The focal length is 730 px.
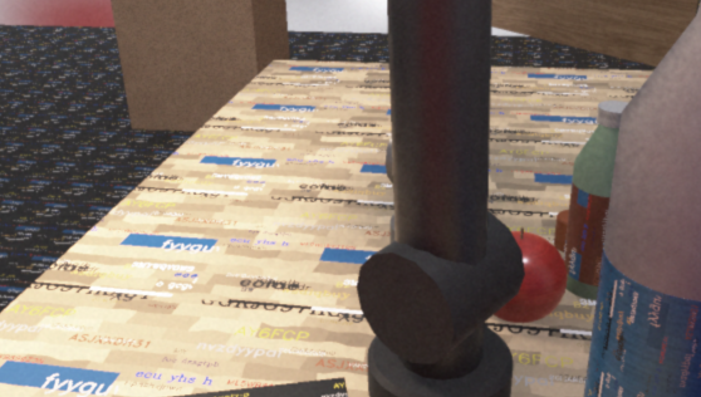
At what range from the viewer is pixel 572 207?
0.616 metres

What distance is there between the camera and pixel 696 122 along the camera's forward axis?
1.081 ft

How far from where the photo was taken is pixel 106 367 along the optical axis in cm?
57.0

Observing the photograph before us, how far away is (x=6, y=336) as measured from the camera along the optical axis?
61.0 centimetres

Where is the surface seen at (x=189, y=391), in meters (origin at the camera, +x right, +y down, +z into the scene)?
(-0.119, 0.142, 0.542)

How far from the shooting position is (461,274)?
0.450 metres

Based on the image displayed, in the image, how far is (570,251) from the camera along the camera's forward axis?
628 mm

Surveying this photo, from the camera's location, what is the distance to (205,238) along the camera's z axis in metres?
0.750

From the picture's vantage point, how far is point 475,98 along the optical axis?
16.25 inches

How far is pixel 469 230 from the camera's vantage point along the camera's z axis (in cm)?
44.7
